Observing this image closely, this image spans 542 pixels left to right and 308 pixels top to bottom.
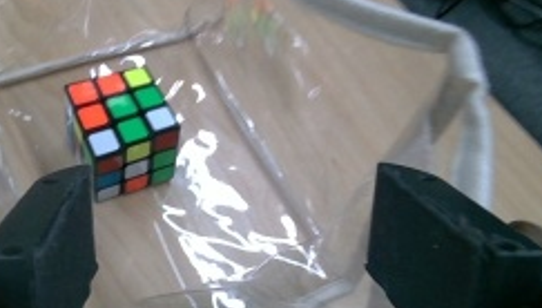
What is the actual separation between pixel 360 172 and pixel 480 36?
4.963 feet

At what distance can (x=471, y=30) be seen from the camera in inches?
67.71

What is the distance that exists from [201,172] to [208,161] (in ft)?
0.036

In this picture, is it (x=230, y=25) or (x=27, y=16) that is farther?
(x=230, y=25)

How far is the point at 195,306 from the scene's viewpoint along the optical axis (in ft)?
0.932

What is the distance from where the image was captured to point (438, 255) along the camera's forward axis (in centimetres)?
8.2

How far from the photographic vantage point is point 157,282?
0.285m

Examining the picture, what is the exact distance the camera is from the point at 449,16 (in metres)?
1.733

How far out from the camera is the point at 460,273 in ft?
0.251

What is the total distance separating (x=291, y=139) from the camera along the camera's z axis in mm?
378

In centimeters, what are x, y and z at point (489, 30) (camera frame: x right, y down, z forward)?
(70.7, -40.7, 174.3)

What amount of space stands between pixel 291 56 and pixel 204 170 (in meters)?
0.147

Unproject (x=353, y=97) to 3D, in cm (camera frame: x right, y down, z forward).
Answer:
(6.7, -4.7, 42.3)

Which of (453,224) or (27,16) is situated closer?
(453,224)

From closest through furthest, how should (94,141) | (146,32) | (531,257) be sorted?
(531,257) < (94,141) < (146,32)

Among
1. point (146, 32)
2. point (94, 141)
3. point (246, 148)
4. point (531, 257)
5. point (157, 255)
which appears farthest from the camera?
point (146, 32)

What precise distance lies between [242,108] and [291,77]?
60 mm

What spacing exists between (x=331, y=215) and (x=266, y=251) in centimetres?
5.8

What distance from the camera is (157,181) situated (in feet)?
1.048

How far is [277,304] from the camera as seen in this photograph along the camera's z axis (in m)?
0.300

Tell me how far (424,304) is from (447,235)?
1.4 centimetres

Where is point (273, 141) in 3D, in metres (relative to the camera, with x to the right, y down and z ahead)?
(0.000, -0.009, 0.372)

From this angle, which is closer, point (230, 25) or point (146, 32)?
point (146, 32)
